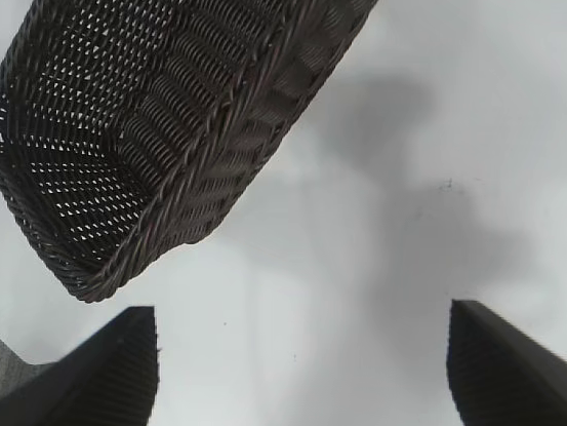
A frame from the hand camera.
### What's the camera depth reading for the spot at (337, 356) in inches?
About 12.3 inches

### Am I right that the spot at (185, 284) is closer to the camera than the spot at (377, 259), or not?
No

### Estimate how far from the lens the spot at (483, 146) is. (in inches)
About 11.6 inches

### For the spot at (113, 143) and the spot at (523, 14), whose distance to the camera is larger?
The spot at (113, 143)

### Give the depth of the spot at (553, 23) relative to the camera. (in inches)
About 11.3 inches

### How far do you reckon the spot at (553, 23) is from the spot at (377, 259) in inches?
About 6.4 inches

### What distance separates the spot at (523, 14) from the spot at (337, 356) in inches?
About 8.8 inches

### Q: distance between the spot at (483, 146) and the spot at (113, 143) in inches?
About 10.6 inches

